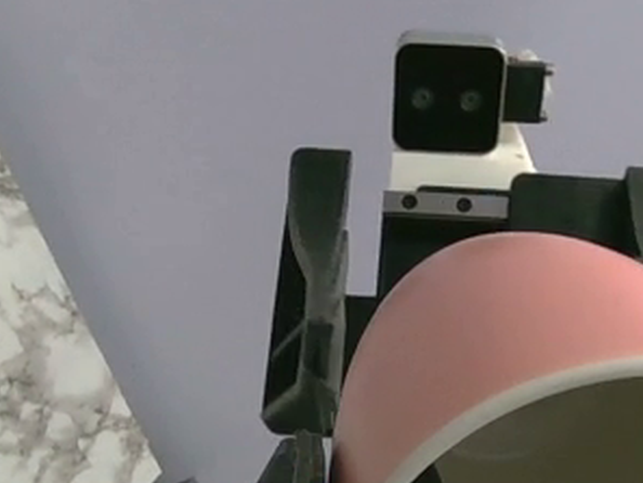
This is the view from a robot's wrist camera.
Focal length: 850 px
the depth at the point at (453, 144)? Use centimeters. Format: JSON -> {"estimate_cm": 33.0}
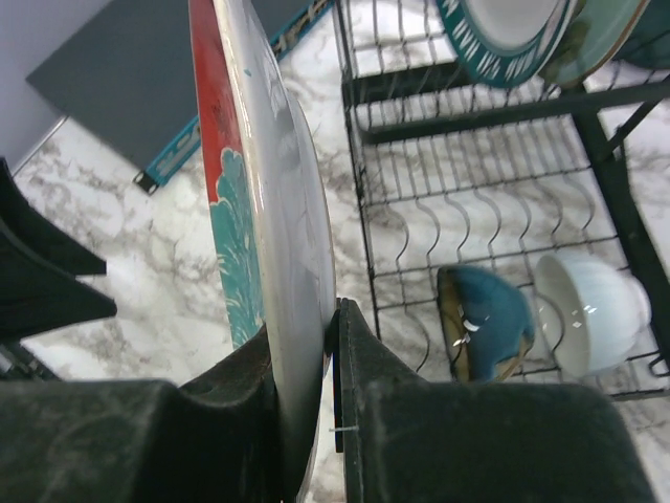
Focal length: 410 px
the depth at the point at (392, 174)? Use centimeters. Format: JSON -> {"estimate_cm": 53.7}
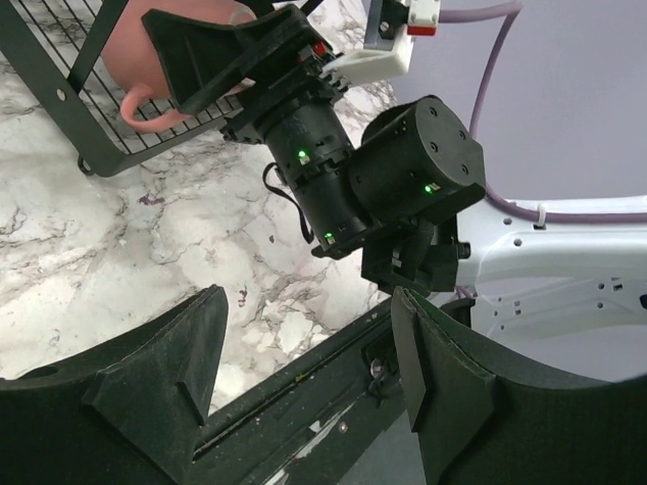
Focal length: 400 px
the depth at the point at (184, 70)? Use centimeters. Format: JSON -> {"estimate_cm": 26.3}
